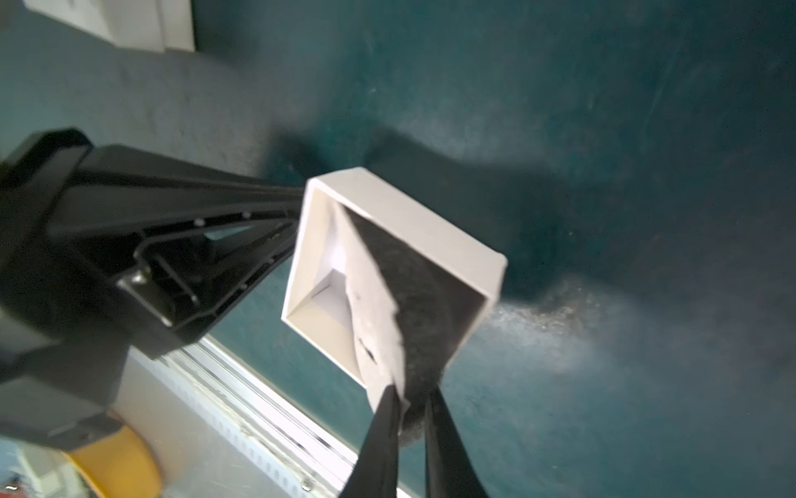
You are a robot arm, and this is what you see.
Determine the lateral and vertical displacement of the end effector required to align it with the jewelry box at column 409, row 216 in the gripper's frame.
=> 0.001m to the right and 0.049m up
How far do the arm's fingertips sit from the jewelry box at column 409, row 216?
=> Approximately 0.062m
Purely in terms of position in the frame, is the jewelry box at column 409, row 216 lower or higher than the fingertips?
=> Higher
